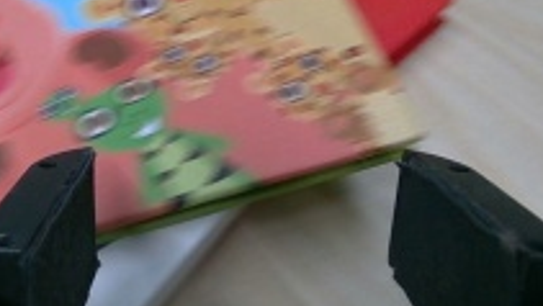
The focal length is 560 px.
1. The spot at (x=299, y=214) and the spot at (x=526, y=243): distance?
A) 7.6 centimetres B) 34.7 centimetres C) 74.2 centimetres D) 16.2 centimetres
A) 7.6 centimetres
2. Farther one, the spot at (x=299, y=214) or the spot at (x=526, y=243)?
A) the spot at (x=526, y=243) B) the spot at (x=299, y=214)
B) the spot at (x=299, y=214)
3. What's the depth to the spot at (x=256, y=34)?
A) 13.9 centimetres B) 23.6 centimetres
A) 13.9 centimetres
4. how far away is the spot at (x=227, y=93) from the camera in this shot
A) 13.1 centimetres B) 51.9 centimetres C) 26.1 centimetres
A) 13.1 centimetres
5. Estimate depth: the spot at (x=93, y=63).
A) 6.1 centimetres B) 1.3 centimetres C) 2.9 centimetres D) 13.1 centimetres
D) 13.1 centimetres
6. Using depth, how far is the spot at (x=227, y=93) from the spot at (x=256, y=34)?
1.9 centimetres
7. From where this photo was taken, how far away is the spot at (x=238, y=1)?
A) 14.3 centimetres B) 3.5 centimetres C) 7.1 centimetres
A) 14.3 centimetres
